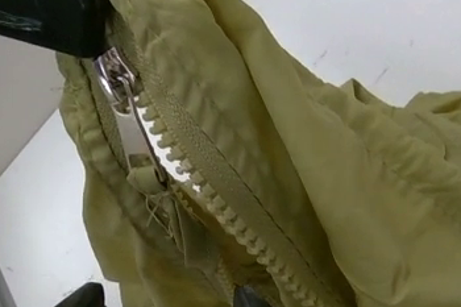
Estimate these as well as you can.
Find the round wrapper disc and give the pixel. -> This image doesn't seem to have a round wrapper disc in it.
Are my finger tips less than 4.1 cm off from the metal zipper slider at <119, 90>? (Y/N) -> N
